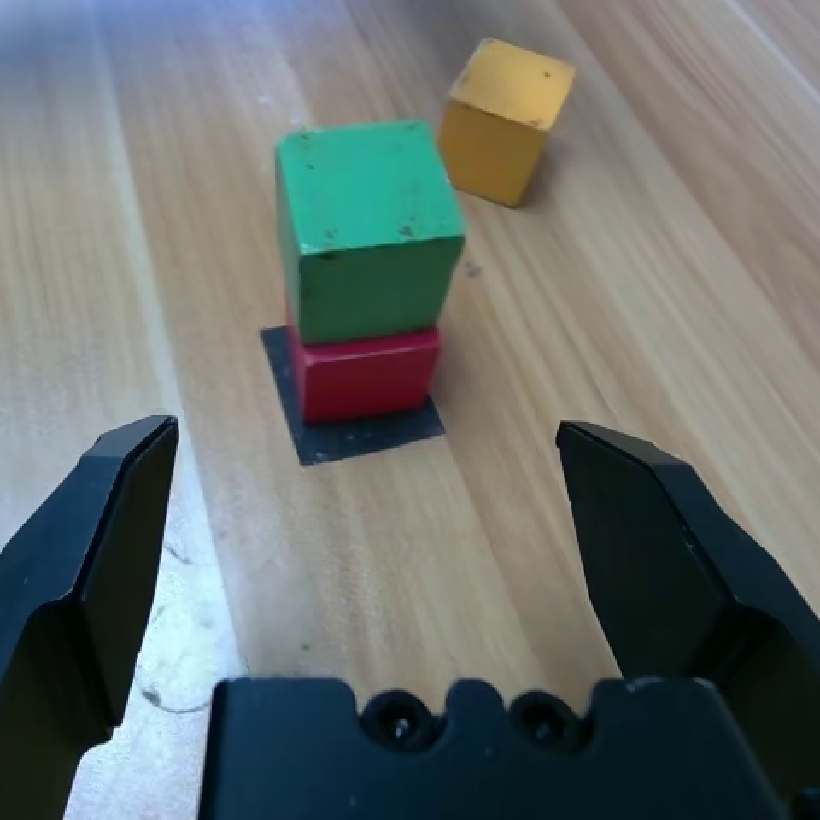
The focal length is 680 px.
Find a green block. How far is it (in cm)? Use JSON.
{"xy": [368, 214], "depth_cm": 16.4}
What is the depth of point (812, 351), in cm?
24.0
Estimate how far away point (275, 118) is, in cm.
29.0
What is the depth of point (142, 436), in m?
0.11
